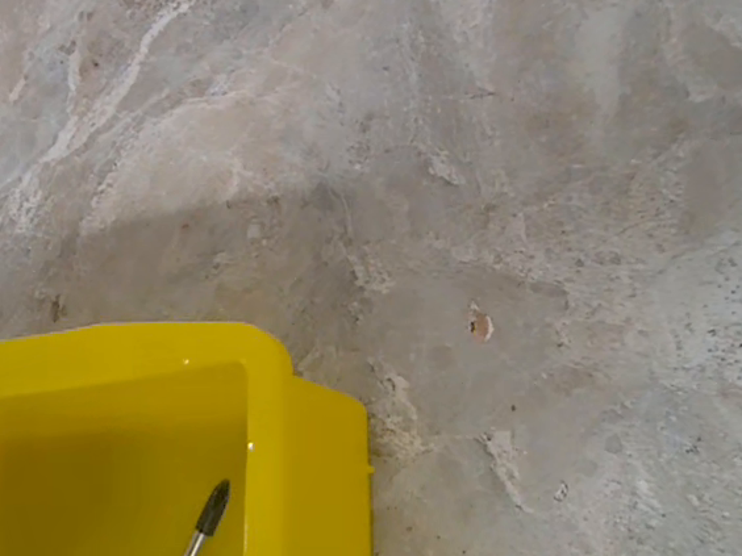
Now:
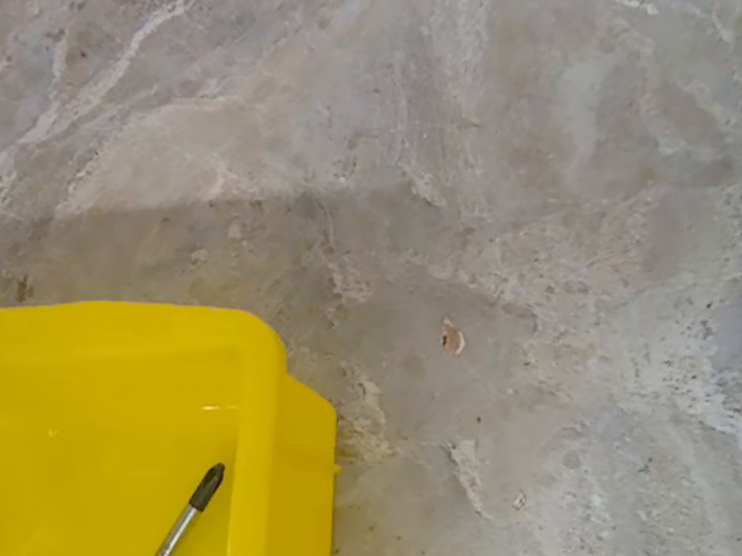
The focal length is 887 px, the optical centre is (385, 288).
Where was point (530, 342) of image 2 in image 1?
[562, 321]
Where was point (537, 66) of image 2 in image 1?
[551, 22]
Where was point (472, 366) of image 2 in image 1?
[503, 351]
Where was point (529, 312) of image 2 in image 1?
[559, 289]
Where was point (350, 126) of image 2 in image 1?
[362, 109]
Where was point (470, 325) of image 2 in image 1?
[498, 308]
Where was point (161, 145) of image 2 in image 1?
[176, 148]
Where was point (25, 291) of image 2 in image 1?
[59, 309]
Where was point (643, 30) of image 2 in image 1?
out of view
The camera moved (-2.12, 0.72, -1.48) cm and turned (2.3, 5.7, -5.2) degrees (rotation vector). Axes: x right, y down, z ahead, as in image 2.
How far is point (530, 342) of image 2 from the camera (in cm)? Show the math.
Match in image 1: (562, 321)
Lens distortion: small
Corrected for the turn = (562, 321) rotated by (-2.3, -5.7, 5.2) degrees = (467, 368)
Disparity in x = 467 - 530 = -63 px
Pixels from centre = 467 - 385 = 82 px
Depth = (focal length * move right - pixels from centre * move ahead) / disparity = (887 * (-2.12) - 82 * (-1.48)) / (-63) = (-1880.44 - (-121.36)) / (-63) = -1759.08 / (-63) = 27.9 cm
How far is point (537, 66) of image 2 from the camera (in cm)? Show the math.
Match in image 1: (551, 22)
Lens distortion: small, but non-square pixels can throw off triangulation
Estimated depth ~ 30.8 cm
